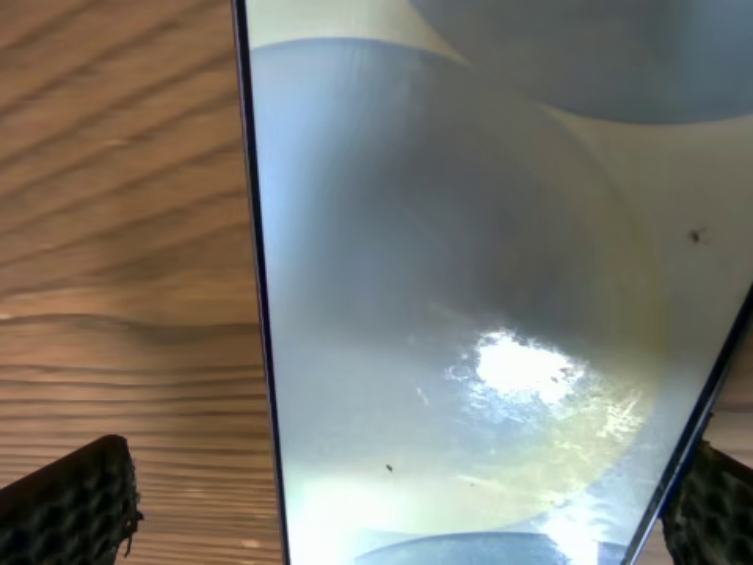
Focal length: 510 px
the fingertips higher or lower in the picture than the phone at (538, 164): lower
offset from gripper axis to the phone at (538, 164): 2.3 cm right; 5.6 cm up
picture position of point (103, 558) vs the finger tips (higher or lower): lower
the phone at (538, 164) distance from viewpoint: 7.1 cm
